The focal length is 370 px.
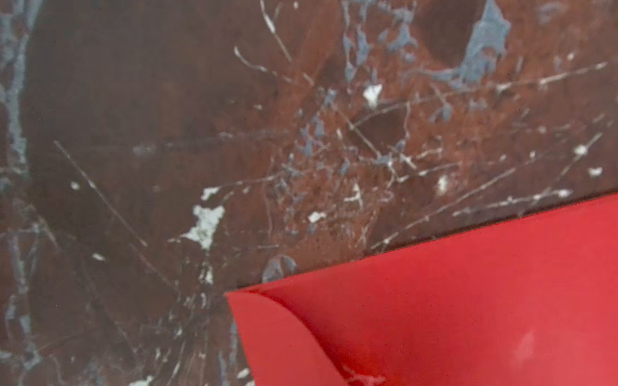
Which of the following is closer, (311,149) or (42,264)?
(311,149)

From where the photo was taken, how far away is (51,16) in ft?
0.355

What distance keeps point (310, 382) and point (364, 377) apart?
14 millimetres

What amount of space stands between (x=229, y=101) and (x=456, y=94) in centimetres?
5.4

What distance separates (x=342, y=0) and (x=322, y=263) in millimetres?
57

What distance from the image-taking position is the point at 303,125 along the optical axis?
0.092 m

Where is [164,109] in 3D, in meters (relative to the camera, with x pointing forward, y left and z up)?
(0.102, 0.035, 0.019)

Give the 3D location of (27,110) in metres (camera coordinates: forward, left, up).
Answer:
(0.112, 0.074, 0.020)

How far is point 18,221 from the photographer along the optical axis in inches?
4.54

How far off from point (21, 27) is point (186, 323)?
83mm

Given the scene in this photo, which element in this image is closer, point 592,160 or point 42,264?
point 592,160

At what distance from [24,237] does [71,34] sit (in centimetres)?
5.4

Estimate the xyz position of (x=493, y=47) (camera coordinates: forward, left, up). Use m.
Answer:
(0.080, -0.040, 0.029)

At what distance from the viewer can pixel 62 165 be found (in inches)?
4.34

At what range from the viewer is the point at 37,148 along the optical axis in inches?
4.41

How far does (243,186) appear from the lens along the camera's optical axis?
9.7 cm

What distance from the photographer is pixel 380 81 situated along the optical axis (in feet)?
0.286

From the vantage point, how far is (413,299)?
8.6cm

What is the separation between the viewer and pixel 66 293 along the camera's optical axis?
0.113 metres

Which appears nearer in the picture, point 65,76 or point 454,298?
point 454,298
